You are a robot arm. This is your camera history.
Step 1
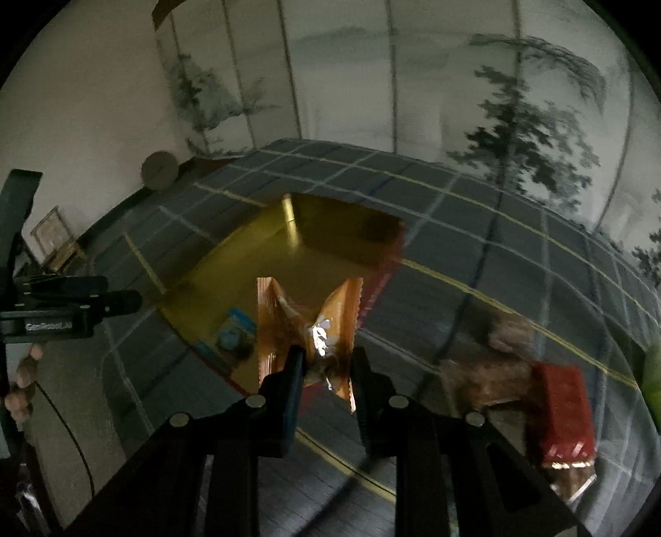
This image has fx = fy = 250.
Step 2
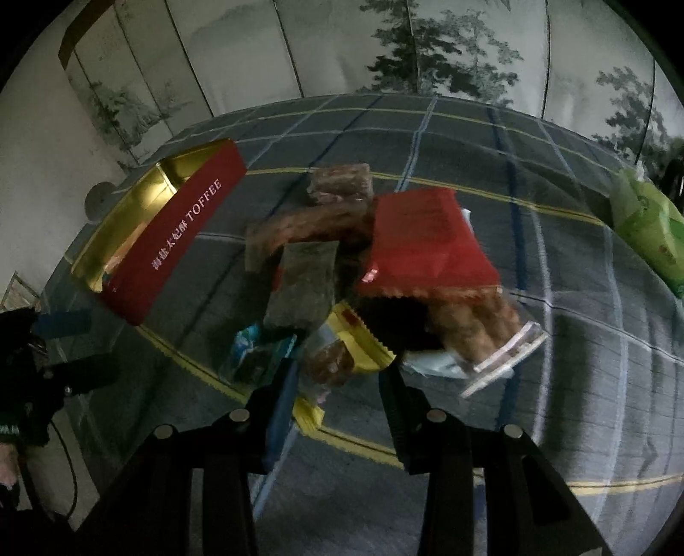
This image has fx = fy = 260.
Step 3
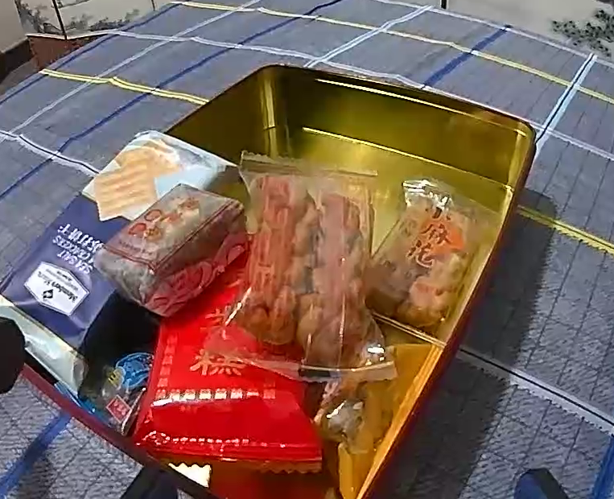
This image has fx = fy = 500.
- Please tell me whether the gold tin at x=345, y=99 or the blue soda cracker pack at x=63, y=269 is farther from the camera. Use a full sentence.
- Checking the gold tin at x=345, y=99 against the blue soda cracker pack at x=63, y=269, the farther from the camera turns out to be the gold tin.
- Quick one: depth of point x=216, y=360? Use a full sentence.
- The z-distance from the camera to point x=216, y=360 is 159 millimetres.
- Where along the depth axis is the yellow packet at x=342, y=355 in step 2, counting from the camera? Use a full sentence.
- In camera coordinates, the yellow packet at x=342, y=355 in step 2 has a depth of 111 millimetres.
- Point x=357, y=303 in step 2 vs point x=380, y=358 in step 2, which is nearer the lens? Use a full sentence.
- Between point x=357, y=303 in step 2 and point x=380, y=358 in step 2, the one that comes first in depth is point x=380, y=358 in step 2.
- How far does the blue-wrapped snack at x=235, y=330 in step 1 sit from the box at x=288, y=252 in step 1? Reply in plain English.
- Straight-line distance, the box at x=288, y=252 in step 1 to the blue-wrapped snack at x=235, y=330 in step 1: 136 millimetres.
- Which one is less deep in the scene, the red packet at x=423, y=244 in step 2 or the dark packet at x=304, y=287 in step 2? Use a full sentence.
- Between the red packet at x=423, y=244 in step 2 and the dark packet at x=304, y=287 in step 2, the one more in the foreground is the red packet.
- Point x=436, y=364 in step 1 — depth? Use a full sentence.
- The depth of point x=436, y=364 in step 1 is 208 millimetres.
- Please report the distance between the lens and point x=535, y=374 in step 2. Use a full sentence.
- Point x=535, y=374 in step 2 is at a depth of 114 millimetres.
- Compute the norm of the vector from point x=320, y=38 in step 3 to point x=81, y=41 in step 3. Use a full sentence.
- The vector from point x=320, y=38 in step 3 to point x=81, y=41 in step 3 has a length of 1682 millimetres.
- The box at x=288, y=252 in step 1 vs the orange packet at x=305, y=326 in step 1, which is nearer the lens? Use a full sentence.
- Looking at the box at x=288, y=252 in step 1 and the orange packet at x=305, y=326 in step 1, the camera sits closer to the orange packet.
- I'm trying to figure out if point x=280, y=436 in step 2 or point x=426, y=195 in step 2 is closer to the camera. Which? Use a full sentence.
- The nearer to the camera, of point x=280, y=436 in step 2 and point x=426, y=195 in step 2, is point x=280, y=436 in step 2.
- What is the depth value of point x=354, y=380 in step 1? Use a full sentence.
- The range from the camera to point x=354, y=380 in step 1 is 98 millimetres.
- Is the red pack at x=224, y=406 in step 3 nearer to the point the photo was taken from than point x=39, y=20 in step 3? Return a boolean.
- true
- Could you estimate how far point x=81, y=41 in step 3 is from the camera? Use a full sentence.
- Point x=81, y=41 in step 3 sits 1735 millimetres from the camera.
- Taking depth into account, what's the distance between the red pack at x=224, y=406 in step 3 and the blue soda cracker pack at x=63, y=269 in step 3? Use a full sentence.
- Measured in 3D, the distance from the red pack at x=224, y=406 in step 3 to the blue soda cracker pack at x=63, y=269 in step 3 is 98 millimetres.
